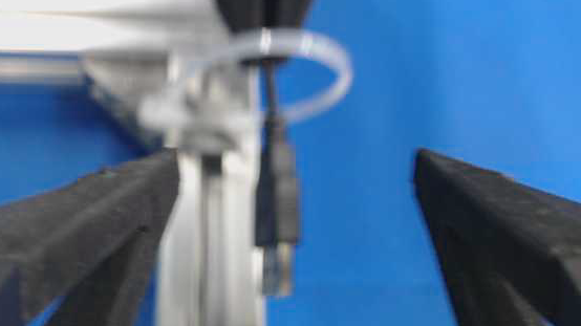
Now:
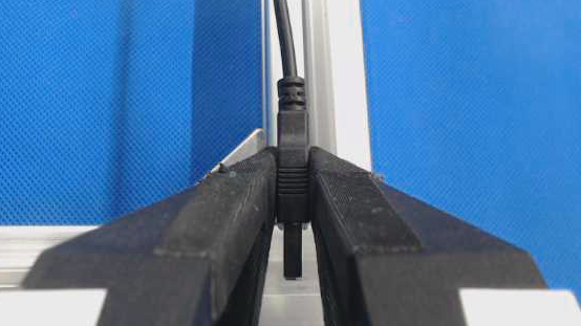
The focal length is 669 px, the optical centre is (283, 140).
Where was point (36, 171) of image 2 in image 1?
out of view
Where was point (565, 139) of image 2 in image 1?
out of view
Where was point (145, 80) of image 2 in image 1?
out of view
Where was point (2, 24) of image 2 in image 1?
out of view
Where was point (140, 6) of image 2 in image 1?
out of view
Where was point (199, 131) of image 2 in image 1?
out of view
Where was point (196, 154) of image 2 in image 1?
out of view
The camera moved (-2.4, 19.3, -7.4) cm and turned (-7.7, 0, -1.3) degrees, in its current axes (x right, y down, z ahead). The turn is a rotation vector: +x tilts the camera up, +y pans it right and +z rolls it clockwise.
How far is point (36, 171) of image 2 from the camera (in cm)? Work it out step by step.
Same point in image 1: out of view, so can't triangulate
Depth ≈ 20.5 cm
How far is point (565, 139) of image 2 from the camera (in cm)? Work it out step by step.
Same point in image 1: out of view, so can't triangulate
Depth ≈ 23.9 cm
